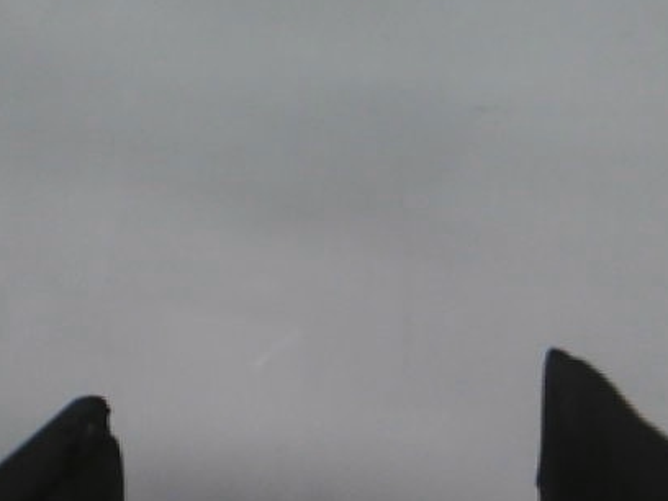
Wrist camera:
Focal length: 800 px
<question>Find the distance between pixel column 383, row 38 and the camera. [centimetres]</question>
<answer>27.9</answer>
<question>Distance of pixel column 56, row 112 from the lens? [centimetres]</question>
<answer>30.3</answer>
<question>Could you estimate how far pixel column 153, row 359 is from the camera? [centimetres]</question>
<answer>32.8</answer>
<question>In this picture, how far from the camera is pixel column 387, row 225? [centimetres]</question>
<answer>30.4</answer>
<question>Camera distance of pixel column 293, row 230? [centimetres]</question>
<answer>31.0</answer>
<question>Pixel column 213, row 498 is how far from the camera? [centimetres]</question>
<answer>33.8</answer>
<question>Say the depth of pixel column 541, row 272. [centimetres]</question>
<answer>30.4</answer>
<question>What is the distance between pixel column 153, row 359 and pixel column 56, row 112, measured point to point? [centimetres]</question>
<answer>10.5</answer>
